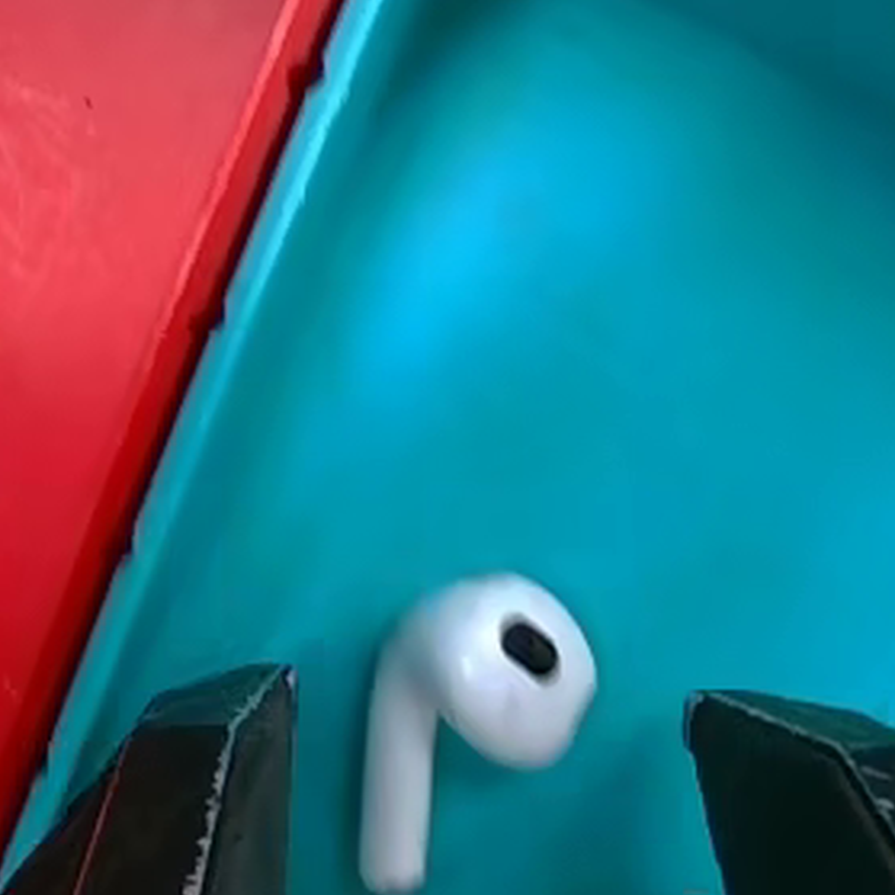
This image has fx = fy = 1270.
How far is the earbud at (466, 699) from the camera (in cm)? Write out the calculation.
True size ≈ 2.3 cm
Edges: (364, 793), (565, 609)
Size in the image = sqrt((565 - 364)^2 + (793 - 609)^2) = 273 px
Distance = focal length * true size / size in the image = 1270 * 2.3 / 273 = 10.7 cm
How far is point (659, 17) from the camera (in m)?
0.10
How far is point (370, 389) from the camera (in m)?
0.11
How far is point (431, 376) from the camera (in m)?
0.11
